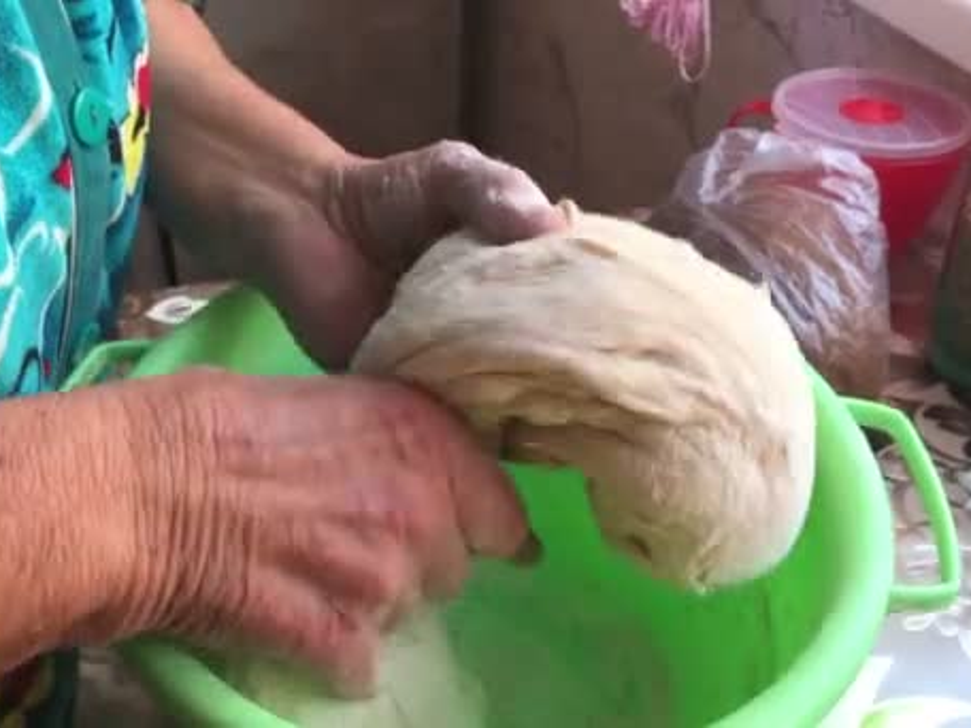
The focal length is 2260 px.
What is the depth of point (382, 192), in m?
1.162
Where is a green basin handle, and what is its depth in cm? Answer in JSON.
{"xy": [929, 503], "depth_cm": 111.6}
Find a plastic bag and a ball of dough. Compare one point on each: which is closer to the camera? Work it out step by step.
Plastic bag: pixel (797, 243), depth ≈ 139.0 cm
Ball of dough: pixel (618, 386), depth ≈ 97.6 cm
Compare the depths: 97.6 < 139.0
Answer: ball of dough
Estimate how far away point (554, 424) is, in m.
1.012
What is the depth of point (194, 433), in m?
0.952
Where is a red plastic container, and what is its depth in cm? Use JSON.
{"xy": [880, 135], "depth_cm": 147.3}
